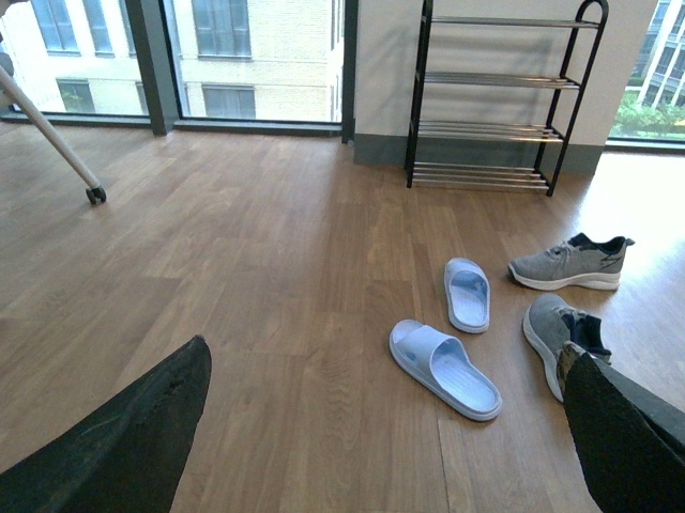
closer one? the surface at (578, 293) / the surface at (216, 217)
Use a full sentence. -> Of the surface at (578, 293) and the surface at (216, 217), the one in front from the camera's view is the surface at (578, 293).
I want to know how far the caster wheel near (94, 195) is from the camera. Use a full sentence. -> The z-distance from the camera to the caster wheel near (94, 195) is 136 centimeters.
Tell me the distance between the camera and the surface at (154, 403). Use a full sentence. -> Along the camera's viewing axis, the surface at (154, 403) is 8 centimeters out.
